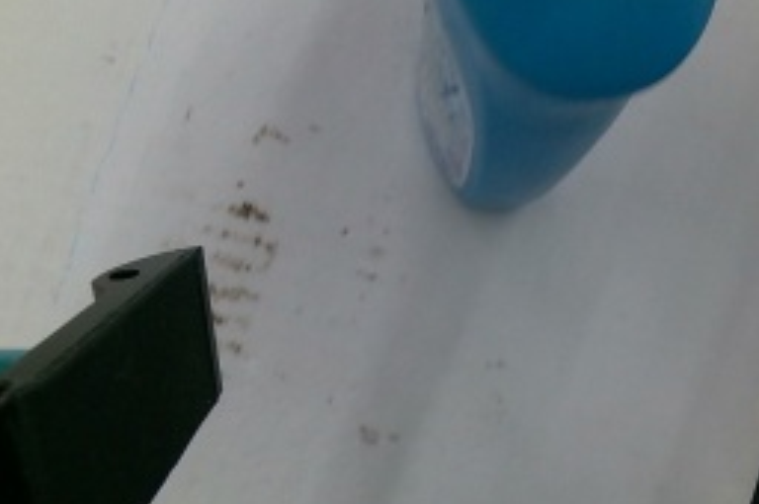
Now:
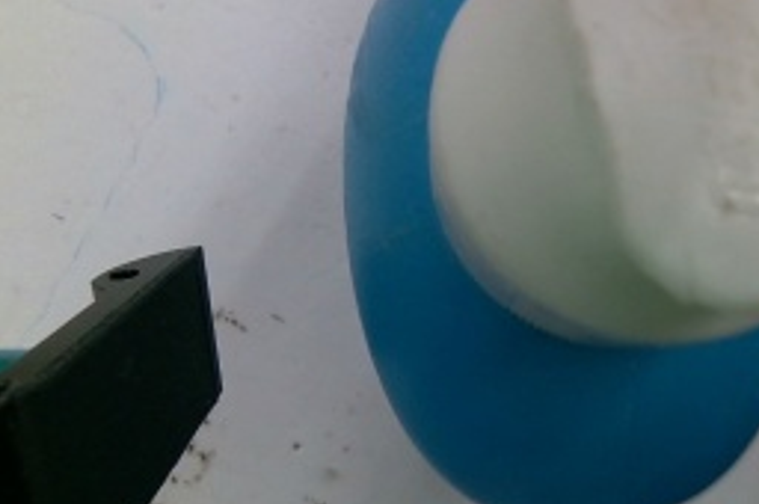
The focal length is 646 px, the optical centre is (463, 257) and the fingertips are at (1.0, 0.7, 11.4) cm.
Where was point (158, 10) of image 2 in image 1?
out of view
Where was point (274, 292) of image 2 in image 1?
[309, 107]
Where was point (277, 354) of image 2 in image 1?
[318, 158]
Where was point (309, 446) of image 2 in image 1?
[355, 230]
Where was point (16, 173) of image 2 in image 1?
[63, 23]
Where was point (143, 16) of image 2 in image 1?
out of view
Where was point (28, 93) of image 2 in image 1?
out of view
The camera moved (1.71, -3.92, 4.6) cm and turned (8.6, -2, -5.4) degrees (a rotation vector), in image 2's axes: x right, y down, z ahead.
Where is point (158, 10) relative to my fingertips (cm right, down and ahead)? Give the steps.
Match in image 1: out of view, so can't triangulate
Depth by eye ≈ 24.8 cm
Right of the camera = (x - centre x) × depth / focal length = (158 - 463) × 24.8 / 646 = -11.7 cm
Down from the camera = (y - centre y) × depth / focal length = (10 - 257) × 24.8 / 646 = -9.5 cm
From the fingertips = (right, down, depth) - fingertips = (-11.7, -9.5, 24.8) - (1.0, 0.7, 11.4) = (-12.7, -10.2, 13.4) cm
Between the fingers? no
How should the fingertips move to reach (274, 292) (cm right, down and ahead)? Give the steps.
Match in image 1: (309, 107)
Lens distortion: small
With the camera's turn undone = (309, 107) rotated by (-8.6, 2, 5.4) degrees = (346, 195)
Parallax in y = 195 - 292 = -97 px
Pixels from centre = 195 - 257 = -62 px
Depth = (focal length × move down - pixels from centre × move ahead) / parallax = (646 × (-3.92) - (-62) × 4.6) / (-97) = (-2532.32 - (-285.2)) / (-97) = -2247.12 / (-97) = 23.2 cm
Right of the camera = (x - centre x) × depth / focal length = (274 - 463) × 23.2 / 646 = -6.8 cm
Down from the camera = (y - centre y) × depth / focal length = (292 - 257) × 23.2 / 646 = 1.3 cm
From the fingertips = (right, down, depth) - fingertips = (-6.8, 1.3, 23.2) - (1.0, 0.7, 11.4) = (-7.8, 0.6, 11.8) cm
Between the fingers? no
